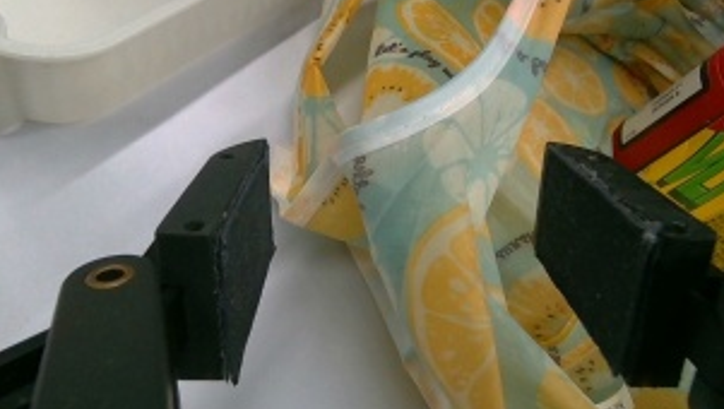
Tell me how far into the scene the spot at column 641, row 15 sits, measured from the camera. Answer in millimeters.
~277 mm

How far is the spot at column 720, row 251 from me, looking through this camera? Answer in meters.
~0.164 m

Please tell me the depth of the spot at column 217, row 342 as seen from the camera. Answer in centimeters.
~7.6 cm

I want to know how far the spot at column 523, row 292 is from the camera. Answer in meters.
~0.150 m

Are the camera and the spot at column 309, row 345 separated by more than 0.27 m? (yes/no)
no

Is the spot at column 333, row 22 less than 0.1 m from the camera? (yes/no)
no

